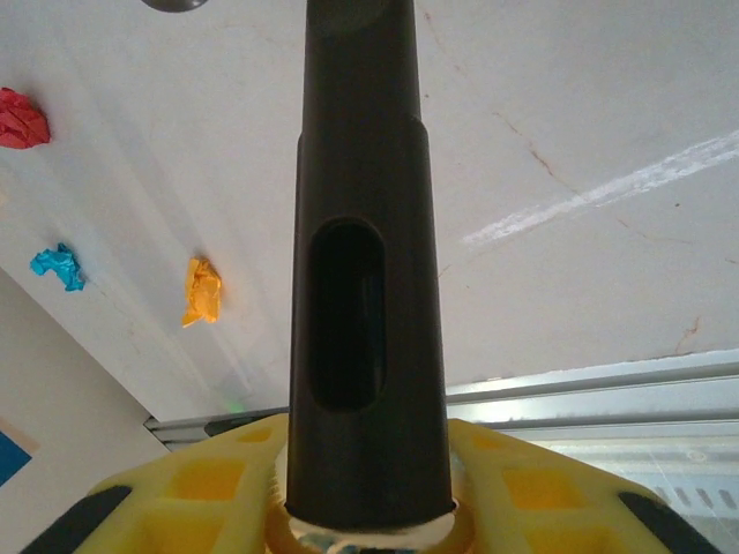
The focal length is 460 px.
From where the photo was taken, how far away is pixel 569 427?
28.2 cm

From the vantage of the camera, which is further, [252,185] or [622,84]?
[252,185]

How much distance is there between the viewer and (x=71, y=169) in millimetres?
374

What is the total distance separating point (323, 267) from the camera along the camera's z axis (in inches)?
2.79

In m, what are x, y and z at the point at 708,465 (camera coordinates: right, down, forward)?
(0.189, 0.104, 0.249)

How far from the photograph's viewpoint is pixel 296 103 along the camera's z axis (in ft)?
0.766

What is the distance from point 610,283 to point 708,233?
44mm

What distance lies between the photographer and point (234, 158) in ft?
0.913

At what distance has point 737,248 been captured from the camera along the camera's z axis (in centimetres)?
17.8

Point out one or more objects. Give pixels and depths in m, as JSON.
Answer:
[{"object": "red scrap", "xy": [24, 119], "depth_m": 0.331}, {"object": "aluminium rail", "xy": [577, 387], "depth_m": 0.260}, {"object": "blue scrap", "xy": [59, 263], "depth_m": 0.454}, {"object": "orange scrap", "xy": [200, 291], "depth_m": 0.358}, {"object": "brush handle", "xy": [364, 290], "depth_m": 0.073}]

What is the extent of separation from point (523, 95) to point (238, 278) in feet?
0.817

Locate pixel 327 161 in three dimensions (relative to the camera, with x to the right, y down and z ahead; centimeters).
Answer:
(-0.6, -1.9, 7.3)

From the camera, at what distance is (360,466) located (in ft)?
0.205

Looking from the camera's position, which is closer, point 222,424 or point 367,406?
point 367,406

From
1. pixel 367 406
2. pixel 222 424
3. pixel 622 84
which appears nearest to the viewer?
pixel 367 406

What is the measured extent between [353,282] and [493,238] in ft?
0.553

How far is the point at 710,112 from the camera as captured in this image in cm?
15.7

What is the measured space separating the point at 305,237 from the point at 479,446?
0.047 m
